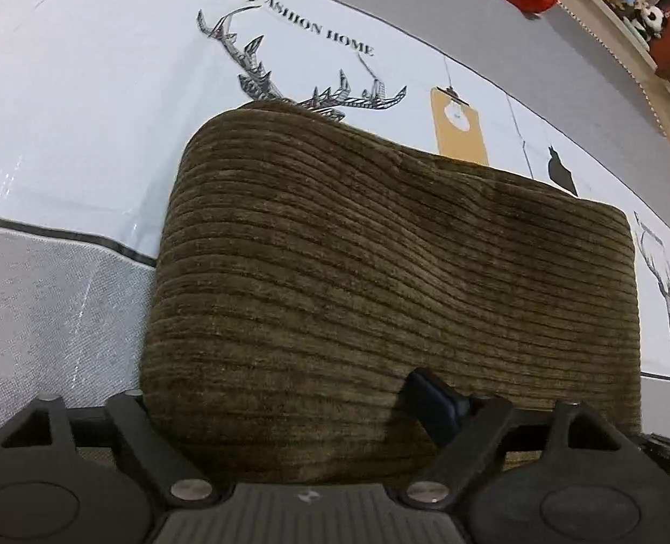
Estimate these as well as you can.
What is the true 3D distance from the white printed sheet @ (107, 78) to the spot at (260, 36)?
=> 0.127 m
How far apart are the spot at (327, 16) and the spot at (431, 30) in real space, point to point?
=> 0.151 m
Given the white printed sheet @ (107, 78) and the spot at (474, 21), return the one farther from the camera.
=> the spot at (474, 21)
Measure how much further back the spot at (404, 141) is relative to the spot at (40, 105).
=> 0.119 m
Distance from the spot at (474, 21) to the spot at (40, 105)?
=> 0.563 m
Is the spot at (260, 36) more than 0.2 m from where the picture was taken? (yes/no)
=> yes
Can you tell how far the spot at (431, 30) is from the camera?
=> 0.403 m
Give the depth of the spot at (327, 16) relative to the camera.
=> 0.324 m
